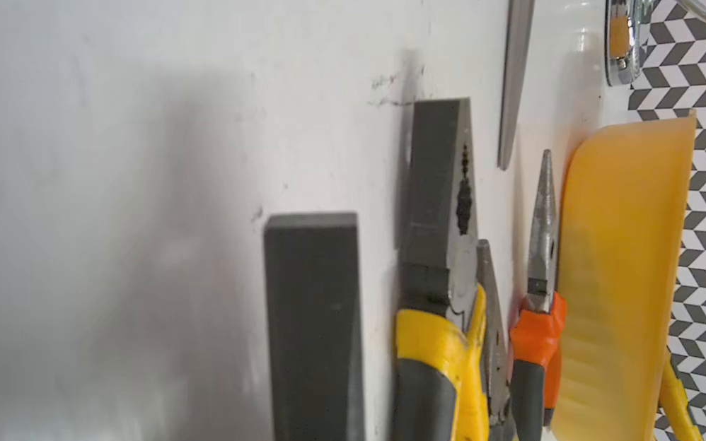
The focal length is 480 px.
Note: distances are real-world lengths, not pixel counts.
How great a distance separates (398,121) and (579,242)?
0.783 ft

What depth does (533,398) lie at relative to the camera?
244 mm

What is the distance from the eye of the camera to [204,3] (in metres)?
0.072

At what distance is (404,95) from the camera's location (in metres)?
0.132

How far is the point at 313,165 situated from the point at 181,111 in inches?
1.33

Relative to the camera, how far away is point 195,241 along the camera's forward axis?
0.247 feet

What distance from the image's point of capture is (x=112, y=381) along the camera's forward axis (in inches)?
2.56

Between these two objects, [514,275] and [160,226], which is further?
[514,275]

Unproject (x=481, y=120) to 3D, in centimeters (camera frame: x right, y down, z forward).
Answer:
(4.8, -3.5, 18.5)

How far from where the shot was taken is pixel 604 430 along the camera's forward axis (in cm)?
32.5

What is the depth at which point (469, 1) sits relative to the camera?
0.164 metres

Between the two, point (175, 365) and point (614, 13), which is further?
point (614, 13)

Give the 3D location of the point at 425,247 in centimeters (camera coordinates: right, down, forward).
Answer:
(1.9, 0.7, 12.7)

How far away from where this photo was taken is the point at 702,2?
60.0 centimetres

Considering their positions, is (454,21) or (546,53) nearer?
(454,21)

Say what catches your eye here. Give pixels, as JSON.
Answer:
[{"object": "yellow handle", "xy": [680, 408]}]

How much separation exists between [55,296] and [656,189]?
12.88 inches

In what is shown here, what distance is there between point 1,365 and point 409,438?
0.106 m
